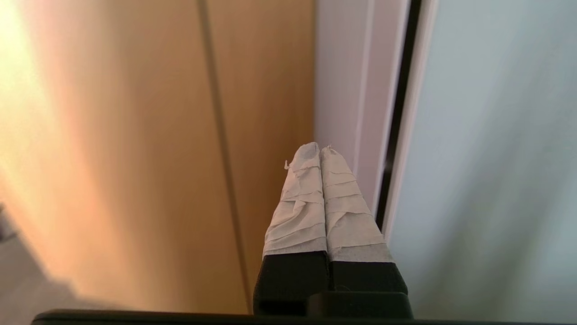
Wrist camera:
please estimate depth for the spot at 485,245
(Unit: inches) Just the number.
27.8

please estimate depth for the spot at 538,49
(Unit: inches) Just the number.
19.2

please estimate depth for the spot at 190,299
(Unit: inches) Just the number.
35.2

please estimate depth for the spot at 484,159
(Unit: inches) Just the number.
23.7

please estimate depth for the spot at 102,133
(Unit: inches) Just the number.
24.2

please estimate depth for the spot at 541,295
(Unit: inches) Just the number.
29.0

